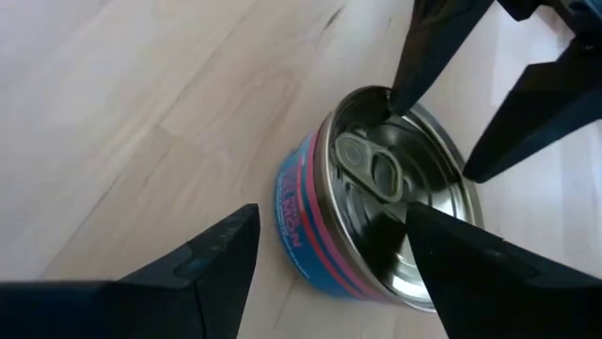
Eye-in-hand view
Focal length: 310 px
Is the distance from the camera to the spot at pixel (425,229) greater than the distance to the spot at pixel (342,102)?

No

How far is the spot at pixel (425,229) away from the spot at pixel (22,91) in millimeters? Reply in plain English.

The distance from the spot at pixel (425,229) to the spot at pixel (22,91) is 144 mm.

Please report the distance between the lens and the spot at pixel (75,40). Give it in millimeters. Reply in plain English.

In camera coordinates, the spot at pixel (75,40) has a depth of 119 mm.

